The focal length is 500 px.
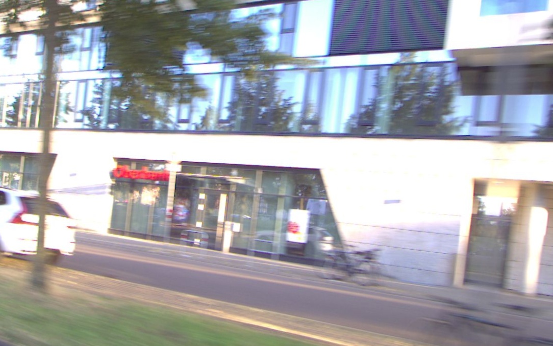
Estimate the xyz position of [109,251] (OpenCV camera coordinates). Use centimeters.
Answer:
(-541, 244, 1571)

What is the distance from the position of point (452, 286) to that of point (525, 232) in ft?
12.0

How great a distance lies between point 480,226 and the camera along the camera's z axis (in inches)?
753

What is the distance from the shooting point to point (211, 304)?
8.93 metres

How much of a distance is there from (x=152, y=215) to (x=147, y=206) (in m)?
0.78

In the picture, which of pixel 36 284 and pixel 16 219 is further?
pixel 16 219

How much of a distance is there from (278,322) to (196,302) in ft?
5.56

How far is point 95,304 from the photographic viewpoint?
268 inches

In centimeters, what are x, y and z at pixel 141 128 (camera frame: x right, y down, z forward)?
(-622, -199, 2283)

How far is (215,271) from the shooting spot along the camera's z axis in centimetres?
1408

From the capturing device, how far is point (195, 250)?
1911 cm

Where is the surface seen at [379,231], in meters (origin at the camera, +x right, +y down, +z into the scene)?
(3.48, 2.00, 18.03)

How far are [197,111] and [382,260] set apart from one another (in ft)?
35.9

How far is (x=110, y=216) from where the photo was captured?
76.3 ft

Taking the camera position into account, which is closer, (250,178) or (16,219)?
(16,219)

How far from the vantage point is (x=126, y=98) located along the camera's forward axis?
8.79 metres

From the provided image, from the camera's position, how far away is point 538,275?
59.3 ft

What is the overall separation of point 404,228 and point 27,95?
20.9m

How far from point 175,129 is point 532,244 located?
13.9m

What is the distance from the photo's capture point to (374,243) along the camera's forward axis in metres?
18.0

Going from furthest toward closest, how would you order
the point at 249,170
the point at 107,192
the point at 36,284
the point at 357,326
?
1. the point at 107,192
2. the point at 249,170
3. the point at 357,326
4. the point at 36,284

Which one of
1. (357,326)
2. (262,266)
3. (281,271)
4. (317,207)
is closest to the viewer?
(357,326)

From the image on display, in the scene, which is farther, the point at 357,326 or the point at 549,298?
the point at 549,298
